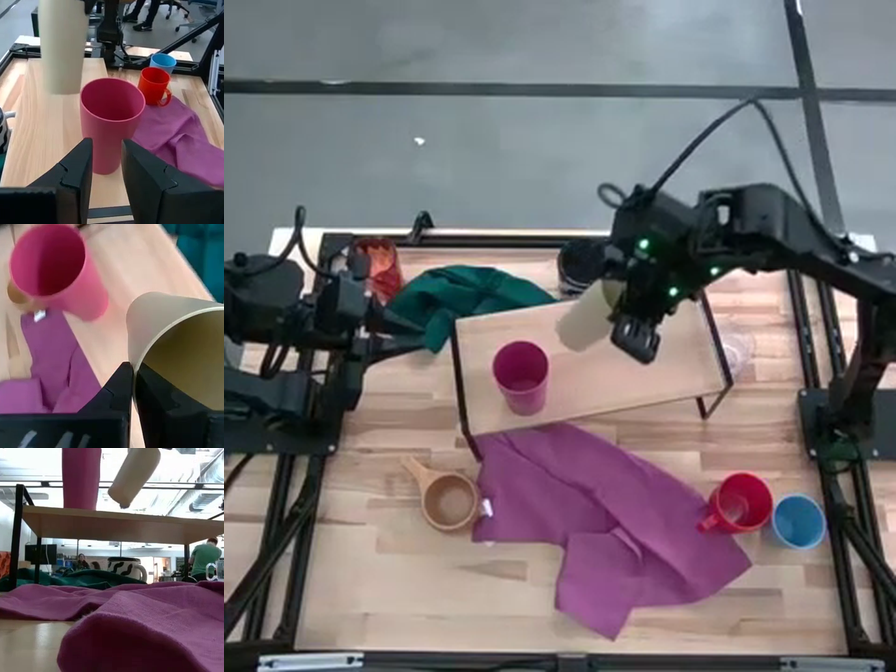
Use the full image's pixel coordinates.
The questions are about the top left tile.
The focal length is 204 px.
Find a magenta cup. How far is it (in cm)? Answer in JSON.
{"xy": [110, 124], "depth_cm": 21.7}
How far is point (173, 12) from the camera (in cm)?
360.2
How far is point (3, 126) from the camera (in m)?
0.451
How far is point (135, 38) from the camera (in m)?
2.818
